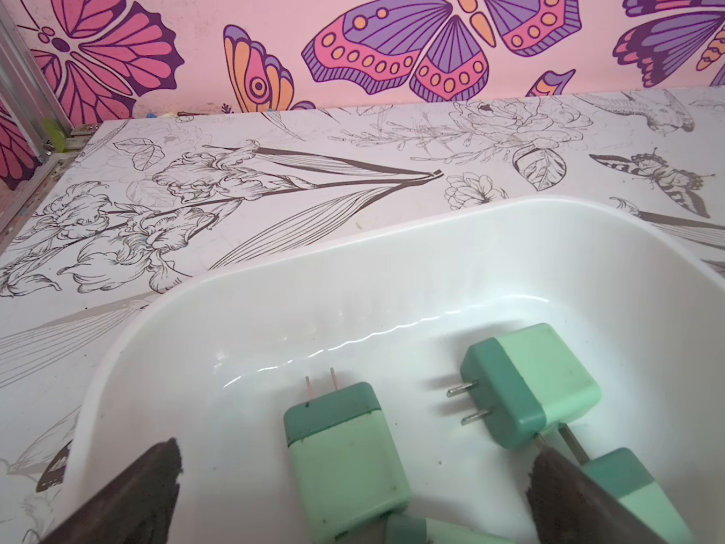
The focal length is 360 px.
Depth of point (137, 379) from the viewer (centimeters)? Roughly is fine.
It's about 14 centimeters away.

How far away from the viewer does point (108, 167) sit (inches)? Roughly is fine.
The depth is 13 inches.

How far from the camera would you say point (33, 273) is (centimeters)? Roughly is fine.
Point (33, 273) sits about 24 centimeters away.

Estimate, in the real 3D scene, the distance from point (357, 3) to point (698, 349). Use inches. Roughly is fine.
Just about 15 inches.

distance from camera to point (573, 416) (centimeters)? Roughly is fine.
It's 16 centimeters away.

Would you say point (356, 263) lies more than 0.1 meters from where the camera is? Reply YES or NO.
YES

